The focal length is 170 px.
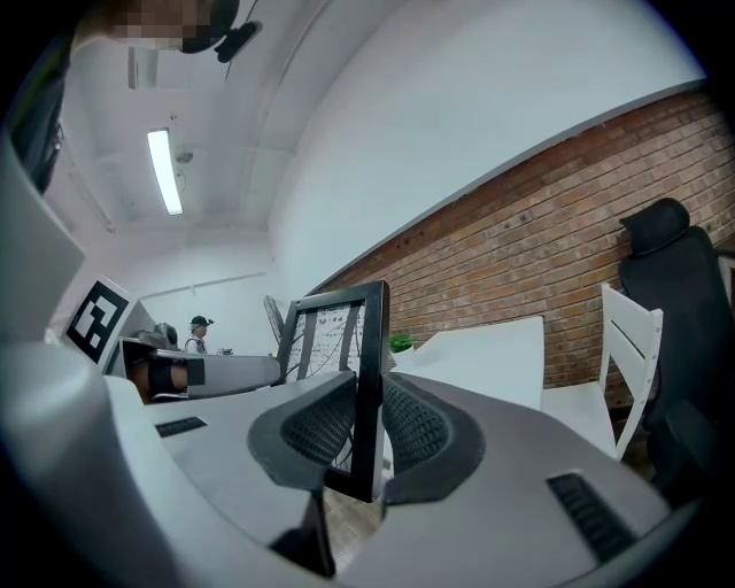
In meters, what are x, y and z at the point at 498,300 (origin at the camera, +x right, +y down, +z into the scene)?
(0.656, 0.054, 0.762)

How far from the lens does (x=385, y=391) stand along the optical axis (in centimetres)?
10.0

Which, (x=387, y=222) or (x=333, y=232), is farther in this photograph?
(x=333, y=232)

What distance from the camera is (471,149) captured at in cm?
58.5

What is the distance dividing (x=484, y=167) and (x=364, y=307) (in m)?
0.856

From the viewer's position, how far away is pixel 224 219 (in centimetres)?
241.8

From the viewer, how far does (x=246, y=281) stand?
2.625 m

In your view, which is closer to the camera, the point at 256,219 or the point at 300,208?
the point at 300,208

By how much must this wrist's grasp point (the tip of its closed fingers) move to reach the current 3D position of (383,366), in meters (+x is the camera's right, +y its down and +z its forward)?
(0.016, -0.001, 0.004)

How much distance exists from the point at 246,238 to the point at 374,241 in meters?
2.885

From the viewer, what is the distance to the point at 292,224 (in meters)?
2.066

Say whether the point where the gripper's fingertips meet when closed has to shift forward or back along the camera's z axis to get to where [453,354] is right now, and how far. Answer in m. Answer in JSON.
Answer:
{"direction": "forward", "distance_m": 0.582}

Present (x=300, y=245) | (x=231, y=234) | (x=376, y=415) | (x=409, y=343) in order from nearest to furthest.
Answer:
(x=376, y=415), (x=409, y=343), (x=300, y=245), (x=231, y=234)

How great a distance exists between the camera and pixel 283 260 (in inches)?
101.94

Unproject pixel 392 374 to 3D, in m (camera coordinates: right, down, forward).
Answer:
(0.014, 0.053, 0.102)

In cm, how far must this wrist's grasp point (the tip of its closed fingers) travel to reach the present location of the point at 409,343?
65.9

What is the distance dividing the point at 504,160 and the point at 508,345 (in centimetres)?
74.2

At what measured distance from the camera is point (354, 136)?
102.5 cm

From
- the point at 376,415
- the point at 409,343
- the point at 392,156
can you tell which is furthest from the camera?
the point at 392,156

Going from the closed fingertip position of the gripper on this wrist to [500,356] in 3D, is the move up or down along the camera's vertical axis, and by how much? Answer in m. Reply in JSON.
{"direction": "down", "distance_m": 0.181}

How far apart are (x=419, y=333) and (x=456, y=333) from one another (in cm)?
30.6

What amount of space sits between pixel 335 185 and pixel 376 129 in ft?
1.777

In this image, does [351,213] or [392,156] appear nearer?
[392,156]

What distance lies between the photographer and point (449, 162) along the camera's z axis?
2.204 ft

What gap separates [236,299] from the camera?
2.471 m

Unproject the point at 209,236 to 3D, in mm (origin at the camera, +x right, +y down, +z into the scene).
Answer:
(-2783, -936, 2342)

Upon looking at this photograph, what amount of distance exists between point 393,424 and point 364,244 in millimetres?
1188
